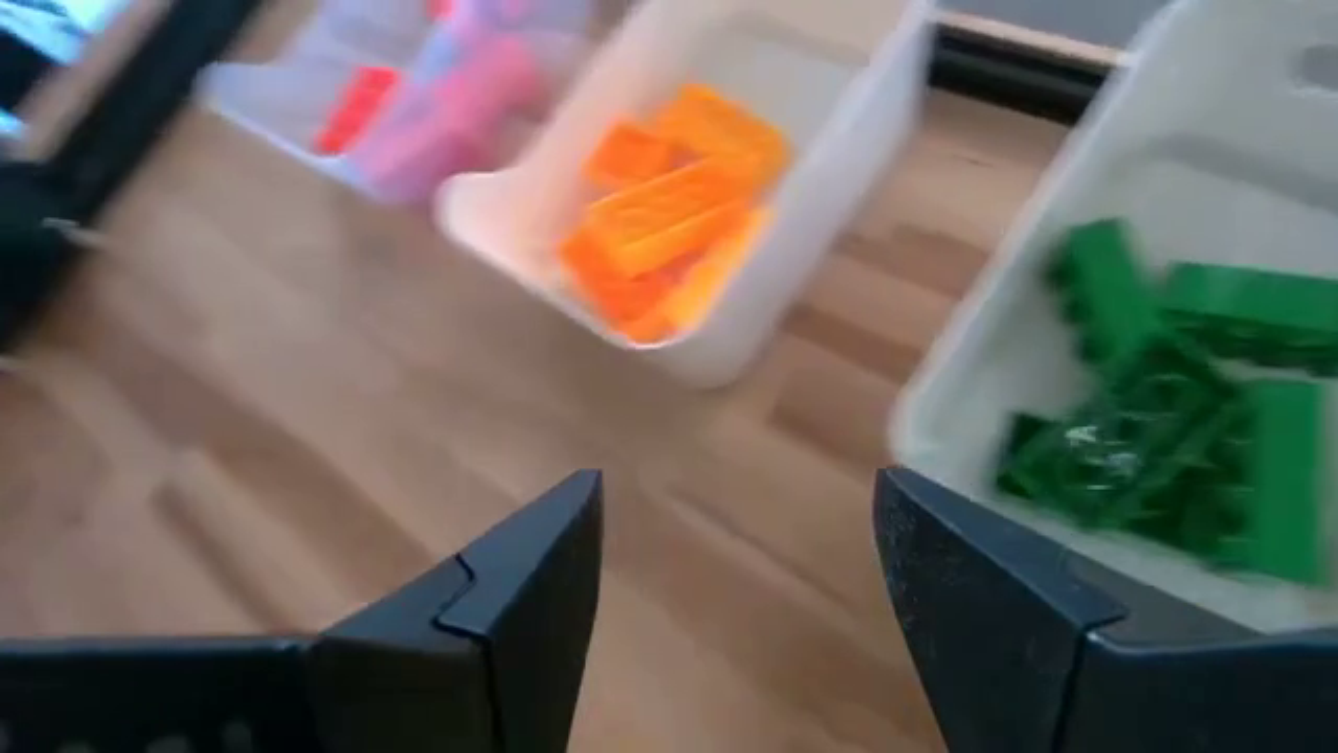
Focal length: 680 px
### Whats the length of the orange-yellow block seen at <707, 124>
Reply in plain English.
I'd put the orange-yellow block seen at <707, 124> at 6.6 cm.

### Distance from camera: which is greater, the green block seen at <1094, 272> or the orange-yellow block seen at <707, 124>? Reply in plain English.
The orange-yellow block, I'd say.

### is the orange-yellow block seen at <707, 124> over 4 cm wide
No

